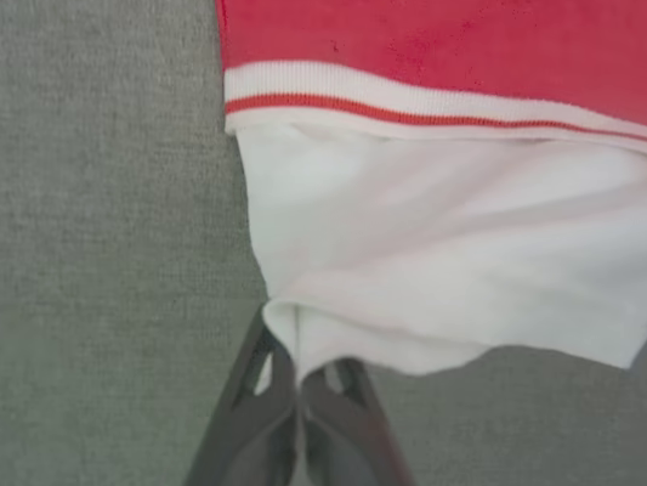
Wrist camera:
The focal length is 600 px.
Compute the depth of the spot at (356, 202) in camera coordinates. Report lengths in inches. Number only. 5.9
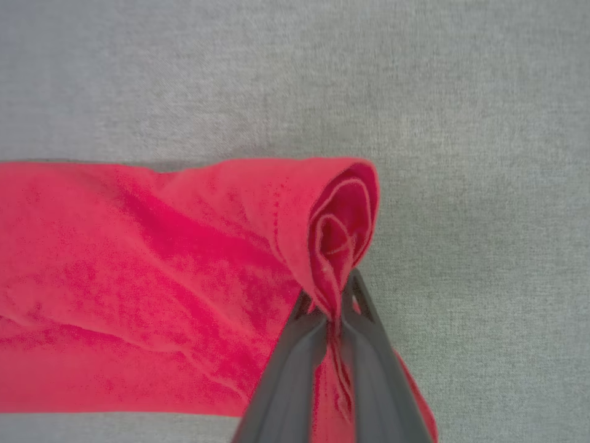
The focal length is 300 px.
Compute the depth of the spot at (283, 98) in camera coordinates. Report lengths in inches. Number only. 6.5
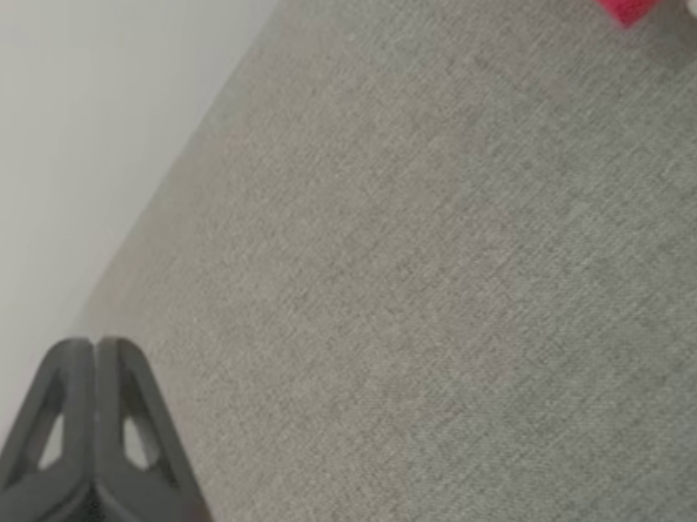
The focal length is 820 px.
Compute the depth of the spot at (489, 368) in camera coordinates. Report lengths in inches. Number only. 8.6
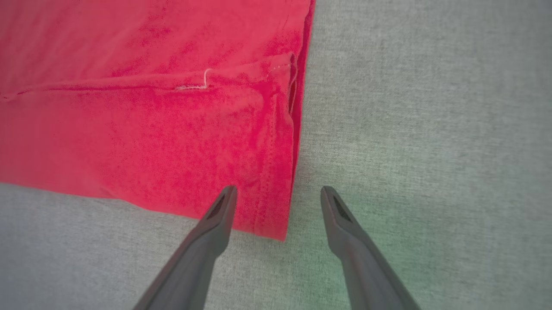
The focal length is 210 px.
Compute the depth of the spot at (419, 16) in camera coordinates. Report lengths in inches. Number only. 5.2
